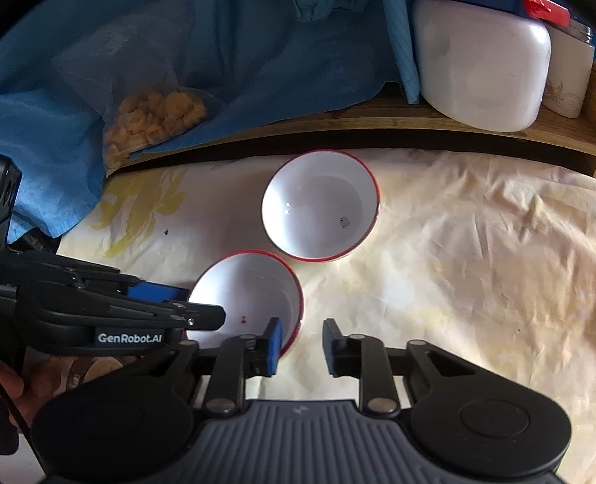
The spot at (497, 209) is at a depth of 18.2 centimeters.
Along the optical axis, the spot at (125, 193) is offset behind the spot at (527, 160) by 13.4 centimeters.
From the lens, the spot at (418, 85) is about 17.2 centimeters away.
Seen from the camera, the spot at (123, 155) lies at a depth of 29.0 centimeters.
